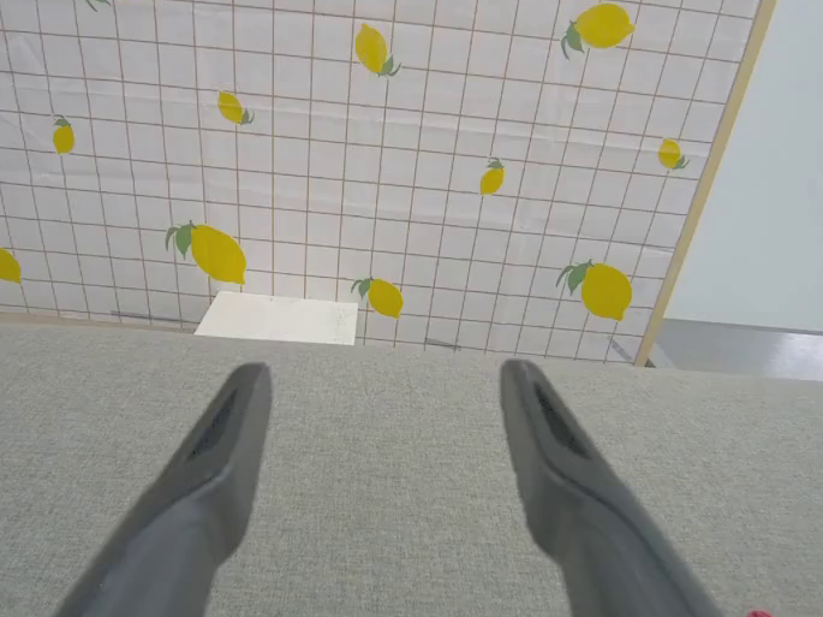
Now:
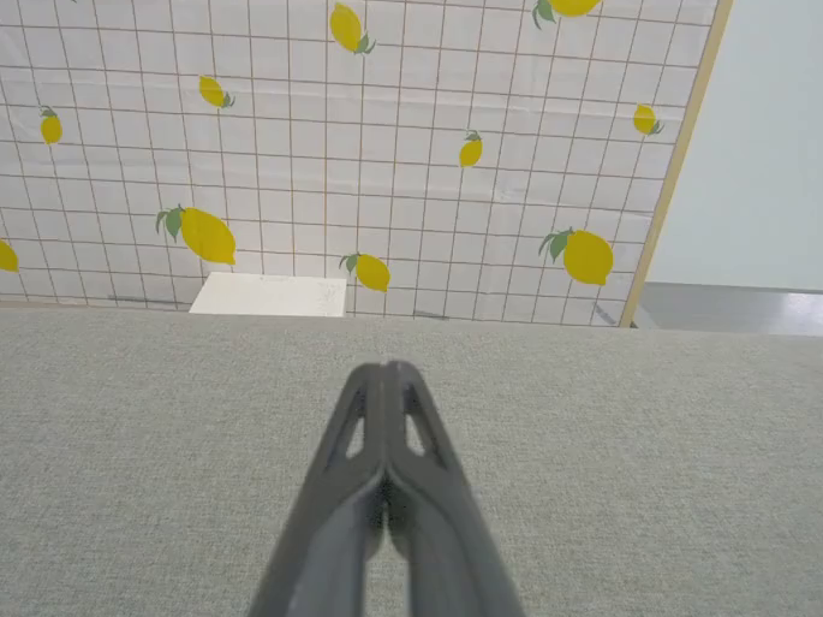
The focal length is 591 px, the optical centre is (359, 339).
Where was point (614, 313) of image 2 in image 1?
[630, 349]
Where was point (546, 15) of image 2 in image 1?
[574, 45]
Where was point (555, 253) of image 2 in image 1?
[573, 285]
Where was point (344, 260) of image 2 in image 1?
[356, 284]
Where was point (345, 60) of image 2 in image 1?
[368, 82]
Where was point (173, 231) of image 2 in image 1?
[183, 248]
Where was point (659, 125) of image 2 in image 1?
[683, 160]
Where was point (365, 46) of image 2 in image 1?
[390, 68]
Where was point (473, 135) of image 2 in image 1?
[495, 162]
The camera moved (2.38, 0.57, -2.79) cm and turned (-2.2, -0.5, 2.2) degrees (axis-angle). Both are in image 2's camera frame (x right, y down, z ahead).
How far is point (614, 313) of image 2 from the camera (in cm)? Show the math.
Match in image 1: (630, 349)
Lens distortion: small
Without the rotation = (630, 349) rotated by (2.2, 0.5, -2.2) degrees = (636, 316)
Parallax in x = 636 - 614 = 22 px
Pixels from centre = 636 - 359 = 277 px
Depth = (focal length * move right - pixels from centre * move ahead) / parallax = (591 * 2.38 - 277 * (-2.79)) / 22 = (1406.58 - (-772.83)) / 22 = 2179.41 / 22 = 99.1 cm
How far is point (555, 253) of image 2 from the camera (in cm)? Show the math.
Match in image 1: (573, 285)
Lens distortion: small
Without the rotation = (573, 285) rotated by (2.2, 0.5, -2.2) degrees = (577, 253)
Parallax in x = 577 - 555 = 22 px
Pixels from centre = 577 - 359 = 218 px
Depth = (focal length * move right - pixels from centre * move ahead) / parallax = (591 * 2.38 - 218 * (-2.79)) / 22 = (1406.58 - (-608.22)) / 22 = 2014.8 / 22 = 91.6 cm
